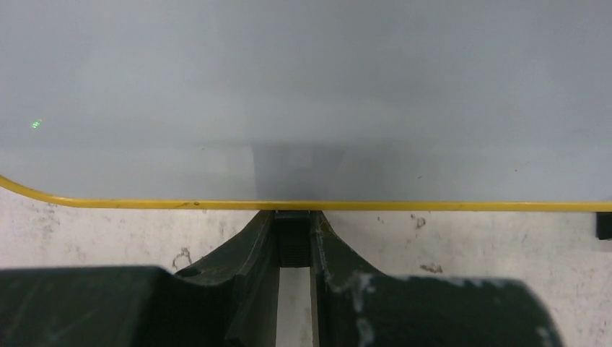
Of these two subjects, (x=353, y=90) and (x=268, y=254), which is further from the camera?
(x=353, y=90)

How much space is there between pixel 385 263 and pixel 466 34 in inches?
4.63

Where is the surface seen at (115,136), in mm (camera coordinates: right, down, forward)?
(-98, -21, 162)

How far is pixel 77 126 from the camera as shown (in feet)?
0.517

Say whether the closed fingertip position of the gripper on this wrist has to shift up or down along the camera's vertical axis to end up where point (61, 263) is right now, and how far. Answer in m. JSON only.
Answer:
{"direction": "down", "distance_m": 0.027}

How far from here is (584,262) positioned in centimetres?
15.1

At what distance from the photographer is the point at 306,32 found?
0.492ft

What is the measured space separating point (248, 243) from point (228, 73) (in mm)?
100

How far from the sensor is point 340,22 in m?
0.148

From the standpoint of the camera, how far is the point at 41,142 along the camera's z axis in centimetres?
15.6

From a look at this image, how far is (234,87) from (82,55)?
0.075m

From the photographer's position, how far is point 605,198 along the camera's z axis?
0.151m

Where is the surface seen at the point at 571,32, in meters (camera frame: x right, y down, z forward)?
(0.129, -0.070, 0.149)

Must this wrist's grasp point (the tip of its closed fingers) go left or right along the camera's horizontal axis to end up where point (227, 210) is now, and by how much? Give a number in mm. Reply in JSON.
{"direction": "left", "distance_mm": 33}

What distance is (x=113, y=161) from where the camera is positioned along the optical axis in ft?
0.531

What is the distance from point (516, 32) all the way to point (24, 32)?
236 mm

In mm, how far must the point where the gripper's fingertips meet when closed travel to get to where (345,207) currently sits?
26

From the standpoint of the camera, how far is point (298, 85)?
15.7 cm

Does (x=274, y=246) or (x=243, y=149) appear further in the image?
(x=243, y=149)

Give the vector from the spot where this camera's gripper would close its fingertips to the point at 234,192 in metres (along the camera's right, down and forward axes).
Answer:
(-0.031, -0.009, 0.010)

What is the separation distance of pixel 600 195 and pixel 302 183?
0.479 feet

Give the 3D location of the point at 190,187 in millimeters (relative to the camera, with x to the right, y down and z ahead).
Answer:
(-59, 5, 161)

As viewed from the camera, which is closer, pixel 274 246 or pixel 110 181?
pixel 274 246

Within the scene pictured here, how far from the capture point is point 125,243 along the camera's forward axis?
6.13 inches

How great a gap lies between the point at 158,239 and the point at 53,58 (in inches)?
4.02
